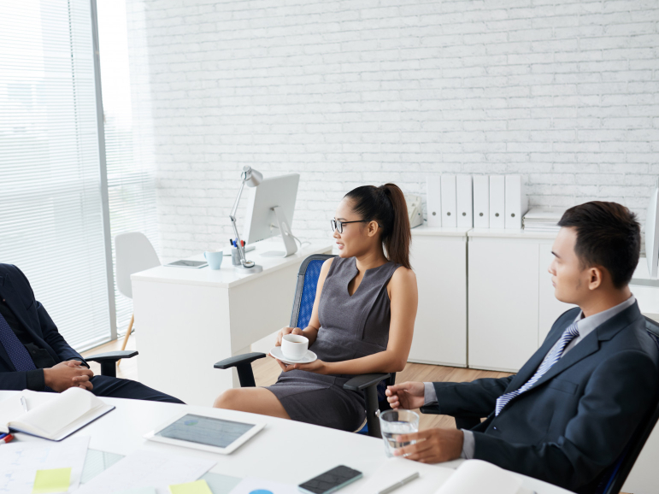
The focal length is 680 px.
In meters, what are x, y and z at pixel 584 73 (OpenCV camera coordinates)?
(1.51, -1.03, 4.14)

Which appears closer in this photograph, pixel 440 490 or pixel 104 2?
pixel 440 490

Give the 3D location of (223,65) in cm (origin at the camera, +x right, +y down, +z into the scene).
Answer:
(-79, -135, 503)

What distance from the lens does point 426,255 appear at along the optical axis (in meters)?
4.22

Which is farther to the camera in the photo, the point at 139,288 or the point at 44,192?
the point at 44,192

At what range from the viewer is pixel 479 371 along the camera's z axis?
13.8ft

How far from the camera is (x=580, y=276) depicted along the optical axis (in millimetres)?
1611

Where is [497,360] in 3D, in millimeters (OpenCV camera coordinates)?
(1001, 679, 4156)

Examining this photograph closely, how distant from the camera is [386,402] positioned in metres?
2.30

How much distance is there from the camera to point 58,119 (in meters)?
4.31

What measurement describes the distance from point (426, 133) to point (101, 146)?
2.23 metres

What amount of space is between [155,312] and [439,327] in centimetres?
177

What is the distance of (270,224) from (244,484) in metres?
2.51

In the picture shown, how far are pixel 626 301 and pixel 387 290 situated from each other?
3.04 feet

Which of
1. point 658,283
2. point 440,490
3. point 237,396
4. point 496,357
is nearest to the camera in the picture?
point 440,490

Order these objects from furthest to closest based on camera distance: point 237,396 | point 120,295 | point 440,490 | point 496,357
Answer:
point 120,295 > point 496,357 > point 237,396 > point 440,490

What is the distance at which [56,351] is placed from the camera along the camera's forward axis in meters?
2.59

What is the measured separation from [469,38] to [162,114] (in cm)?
242

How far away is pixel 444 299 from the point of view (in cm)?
420

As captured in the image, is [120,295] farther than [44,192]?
Yes

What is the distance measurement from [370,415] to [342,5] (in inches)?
131

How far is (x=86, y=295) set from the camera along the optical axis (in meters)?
4.61

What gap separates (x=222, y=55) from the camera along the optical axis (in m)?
5.03
